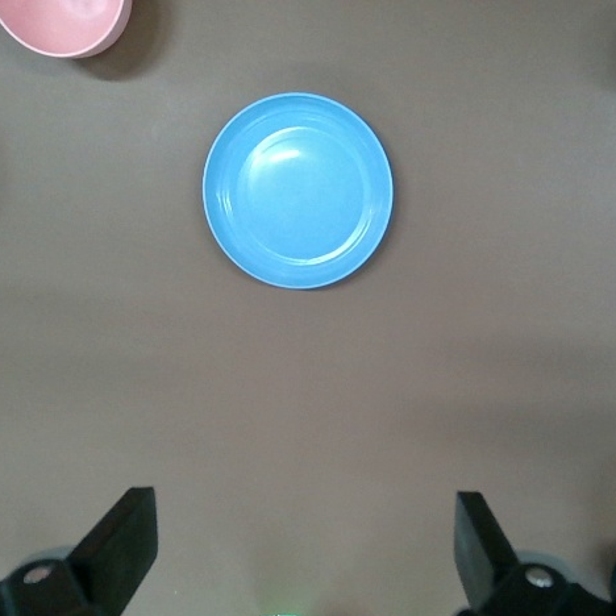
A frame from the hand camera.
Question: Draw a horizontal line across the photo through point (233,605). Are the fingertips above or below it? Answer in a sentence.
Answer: The fingertips appear above point (233,605) in the photo.

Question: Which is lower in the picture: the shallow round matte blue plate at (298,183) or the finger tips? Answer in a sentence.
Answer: In the picture, the finger tips appear lower than the shallow round matte blue plate at (298,183).

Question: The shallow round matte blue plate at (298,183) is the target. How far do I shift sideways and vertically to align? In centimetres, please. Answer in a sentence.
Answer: For the TCP to aim directly at the shallow round matte blue plate, the required in-plane correction is 3.5 cm left and 15.8 cm up.

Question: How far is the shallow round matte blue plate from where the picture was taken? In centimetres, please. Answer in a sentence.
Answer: In camera coordinates, the shallow round matte blue plate has a depth of 54.7 cm.

